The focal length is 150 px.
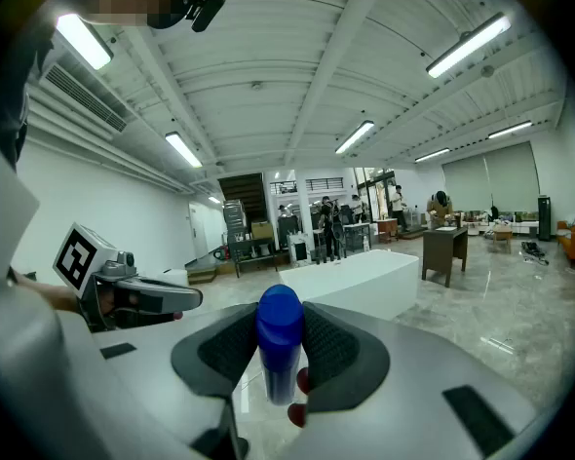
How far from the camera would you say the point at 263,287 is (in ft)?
8.669

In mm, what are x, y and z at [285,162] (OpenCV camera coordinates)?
(-59, -1809, 3737)

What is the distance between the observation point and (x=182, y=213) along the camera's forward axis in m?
3.923

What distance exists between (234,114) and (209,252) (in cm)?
503.4

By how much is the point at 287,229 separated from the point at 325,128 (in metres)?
2.678

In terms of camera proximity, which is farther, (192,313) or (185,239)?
(185,239)

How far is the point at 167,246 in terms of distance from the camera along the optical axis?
9.476ft

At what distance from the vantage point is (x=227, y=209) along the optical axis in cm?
387.5

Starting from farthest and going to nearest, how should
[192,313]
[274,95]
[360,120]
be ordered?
1. [360,120]
2. [192,313]
3. [274,95]

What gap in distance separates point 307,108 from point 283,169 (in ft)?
7.073

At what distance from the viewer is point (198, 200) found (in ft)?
16.300

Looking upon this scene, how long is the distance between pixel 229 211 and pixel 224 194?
3.050 feet

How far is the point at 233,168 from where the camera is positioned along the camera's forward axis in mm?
3621

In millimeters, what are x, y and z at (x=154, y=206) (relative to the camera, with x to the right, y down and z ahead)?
(-2941, -540, 2568)

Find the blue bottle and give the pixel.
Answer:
[280,314]

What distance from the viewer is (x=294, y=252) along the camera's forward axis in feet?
11.534

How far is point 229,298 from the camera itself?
2.279 meters

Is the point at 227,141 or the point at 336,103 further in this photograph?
the point at 227,141
